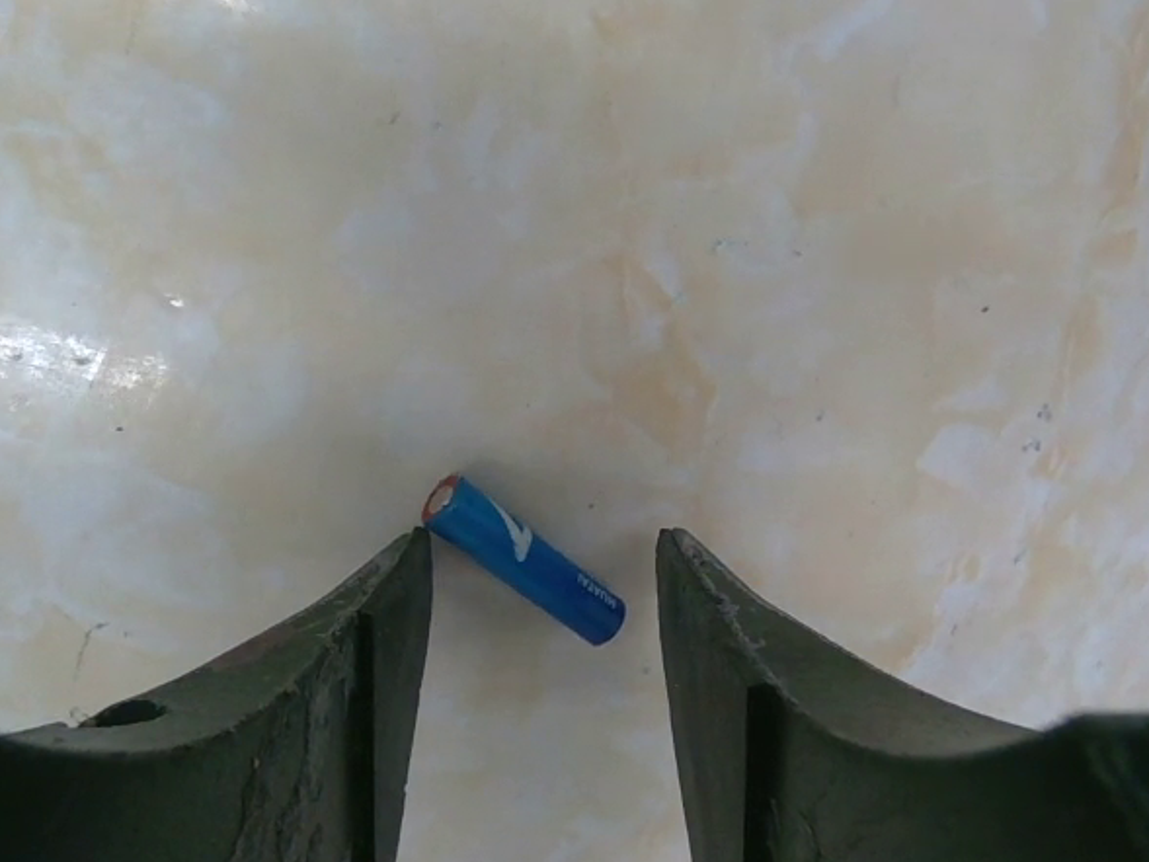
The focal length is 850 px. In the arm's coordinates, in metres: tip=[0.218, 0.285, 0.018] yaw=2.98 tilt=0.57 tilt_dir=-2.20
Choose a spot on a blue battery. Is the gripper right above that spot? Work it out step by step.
Blue battery: pixel (467, 515)
Going straight down, the gripper lands at: (535, 546)
Gap right in the picture ≈ -0.011 m
Gap up in the picture ≈ 0.007 m
Picture right, in the arm's axes = (cos(yaw), sin(yaw)) = (cos(2.98), sin(2.98)) = (-0.987, 0.161)
Picture up, in the arm's axes = (-sin(yaw), cos(yaw)) = (-0.161, -0.987)
Move = gap right * picture right + gap up * picture up = -0.011 * (-0.987, 0.161) + 0.007 * (-0.161, -0.987) = (0.010, -0.009) m
Target = tip + move = (0.218, 0.285) + (0.010, -0.009) = (0.228, 0.276) m
Length of the move = sqrt(0.010^2 + (-0.009)^2) = 0.013 m
Lined up (within 0.02 m)? 0.013 < 0.02, so yes
